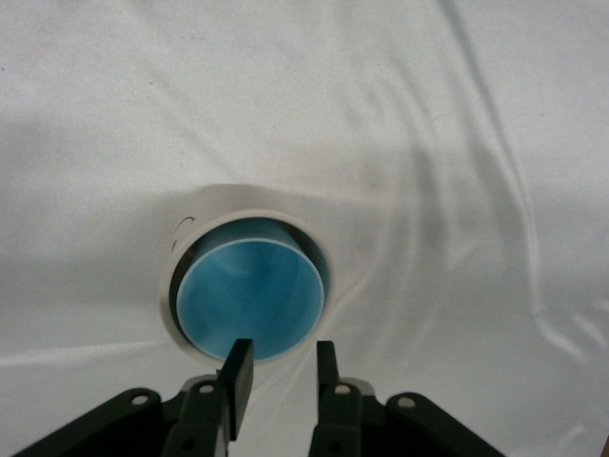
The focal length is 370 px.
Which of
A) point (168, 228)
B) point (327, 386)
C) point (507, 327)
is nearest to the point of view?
point (327, 386)

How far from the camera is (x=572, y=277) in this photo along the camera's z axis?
375 millimetres

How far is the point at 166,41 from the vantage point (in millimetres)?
226

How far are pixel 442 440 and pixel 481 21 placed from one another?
0.29 meters

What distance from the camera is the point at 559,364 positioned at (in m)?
0.41

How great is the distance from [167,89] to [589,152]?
36.3 cm

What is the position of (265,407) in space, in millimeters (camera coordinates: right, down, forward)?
(-37, 154, 322)

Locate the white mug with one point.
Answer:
[194,213]

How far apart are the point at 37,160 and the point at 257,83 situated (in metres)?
0.15

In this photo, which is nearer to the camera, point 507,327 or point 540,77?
point 540,77

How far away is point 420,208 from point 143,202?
0.696ft

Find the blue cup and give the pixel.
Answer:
(249, 301)

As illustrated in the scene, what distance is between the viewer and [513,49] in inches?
11.29

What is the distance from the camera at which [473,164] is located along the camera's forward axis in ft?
1.01

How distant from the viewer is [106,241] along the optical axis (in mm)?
250

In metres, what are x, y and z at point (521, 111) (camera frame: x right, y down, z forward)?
(0.178, -0.101, 0.304)

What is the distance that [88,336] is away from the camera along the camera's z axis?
0.27 metres

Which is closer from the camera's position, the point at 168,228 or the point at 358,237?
the point at 168,228

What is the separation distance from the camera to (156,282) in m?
0.27
